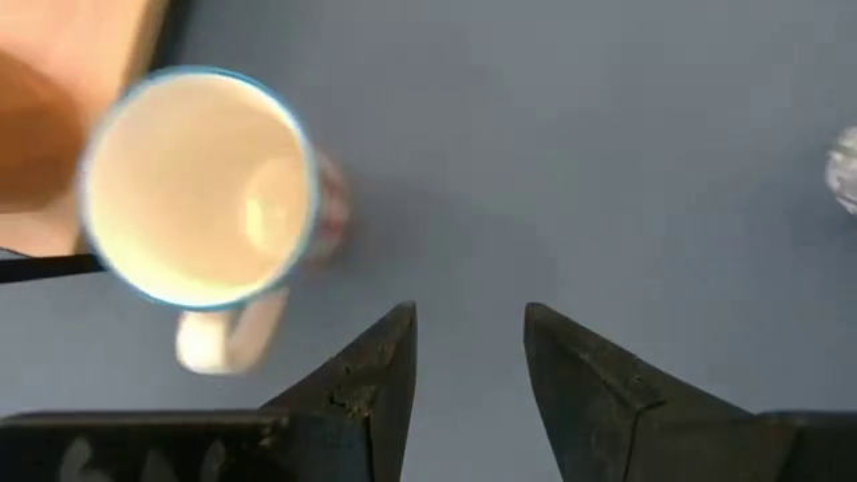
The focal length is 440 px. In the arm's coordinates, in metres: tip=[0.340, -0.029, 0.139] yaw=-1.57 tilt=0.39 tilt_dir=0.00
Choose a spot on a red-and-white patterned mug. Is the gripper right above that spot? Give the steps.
Red-and-white patterned mug: pixel (174, 206)
Spot straight below the gripper: (451, 289)
Gap right in the picture ≈ -0.108 m
Gap up in the picture ≈ 0.037 m
Picture right, in the arm's axes = (cos(yaw), sin(yaw)) = (cos(-1.57), sin(-1.57)) = (0.001, -1.000)
Picture up, in the arm's axes = (-sin(yaw), cos(yaw)) = (1.000, 0.001)
Move = gap right × picture right + gap up × picture up = -0.108 × (0.001, -1.000) + 0.037 × (1.000, 0.001) = (0.037, 0.108) m
Target = tip + move = (0.340, -0.029) + (0.037, 0.108) = (0.377, 0.079) m
Distance to move = √(0.037² + 0.108²) = 0.114 m
Lined up (within 0.02 m)? 0.114 ≥ 0.02, so no
